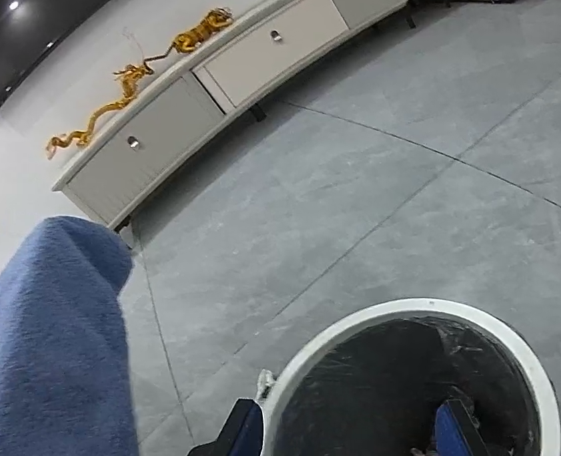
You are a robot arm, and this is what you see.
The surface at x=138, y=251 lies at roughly 57.8 inches from the camera.
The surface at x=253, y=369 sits 29.7 inches from the camera.
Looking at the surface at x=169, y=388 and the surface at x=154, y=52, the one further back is the surface at x=154, y=52.
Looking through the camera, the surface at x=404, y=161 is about 37.1 inches away.
